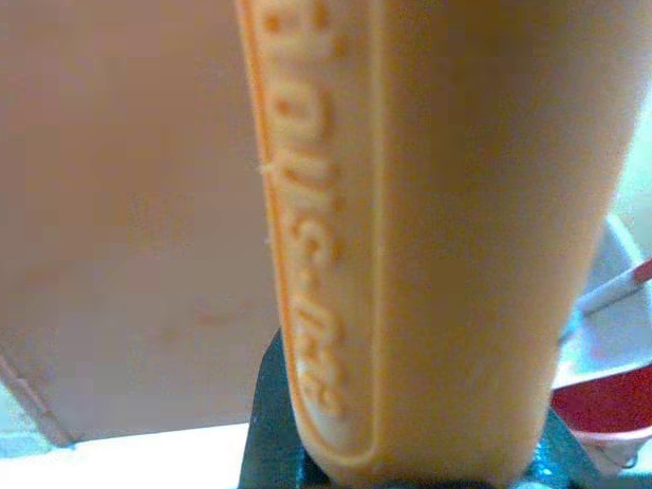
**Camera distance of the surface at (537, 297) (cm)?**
5.5 cm

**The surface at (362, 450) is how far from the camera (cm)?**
6.7 cm

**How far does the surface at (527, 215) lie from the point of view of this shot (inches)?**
1.9 in

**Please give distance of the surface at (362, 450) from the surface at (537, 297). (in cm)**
3.5 cm

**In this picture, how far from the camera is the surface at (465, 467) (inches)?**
2.6 in

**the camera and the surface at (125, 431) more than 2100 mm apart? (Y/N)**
N

